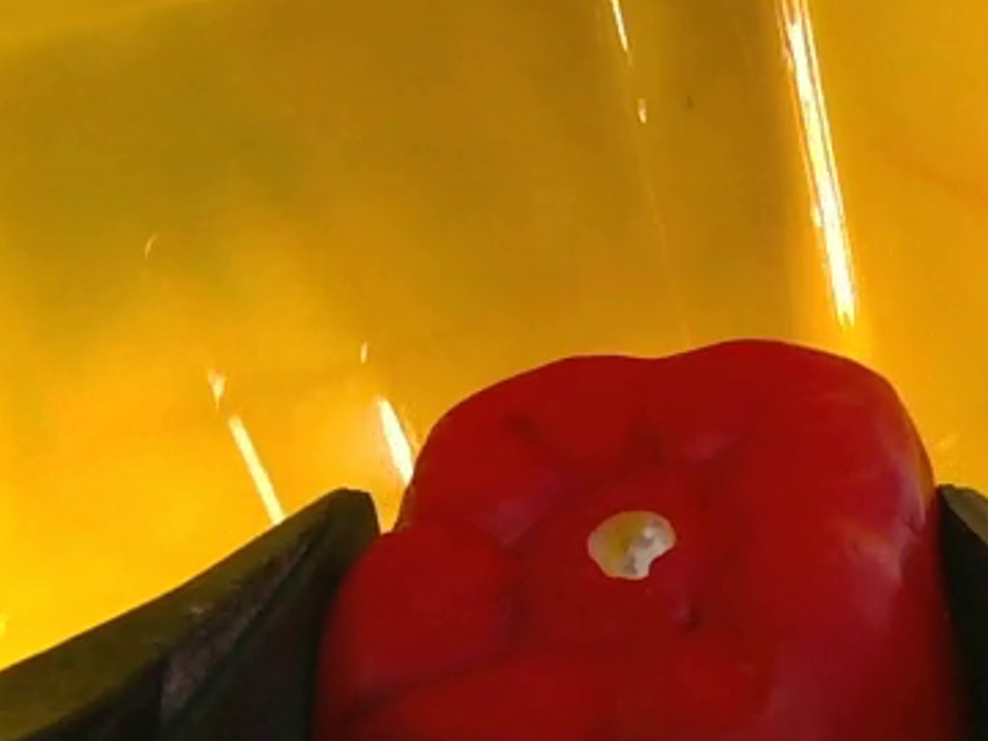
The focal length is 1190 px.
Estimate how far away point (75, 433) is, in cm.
19.1
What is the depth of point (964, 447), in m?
0.196
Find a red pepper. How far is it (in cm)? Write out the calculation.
Position in the image: (650, 643)
Opposite edges: (319, 711), (951, 648)
Size in pixels = √((951 - 319)² + (711 - 648)²) = 635 px
Real size ≈ 6.1 cm
Distance = focal length × real size / size in pixels = 1190 × 6.1 / 635 = 11.4 cm
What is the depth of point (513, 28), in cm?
18.2
